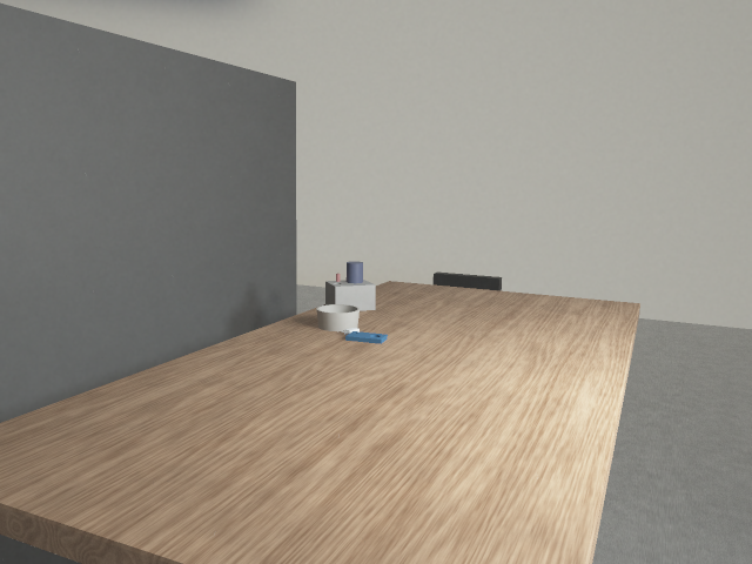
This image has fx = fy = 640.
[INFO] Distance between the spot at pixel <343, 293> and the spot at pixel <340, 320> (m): 0.172
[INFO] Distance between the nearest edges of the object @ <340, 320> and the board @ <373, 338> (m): 0.032
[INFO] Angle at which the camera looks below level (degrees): 10
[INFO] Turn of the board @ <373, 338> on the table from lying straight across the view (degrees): 18
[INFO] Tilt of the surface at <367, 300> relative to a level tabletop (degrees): 90
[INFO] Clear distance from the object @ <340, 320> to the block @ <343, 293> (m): 0.087
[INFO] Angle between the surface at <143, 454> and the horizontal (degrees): 0
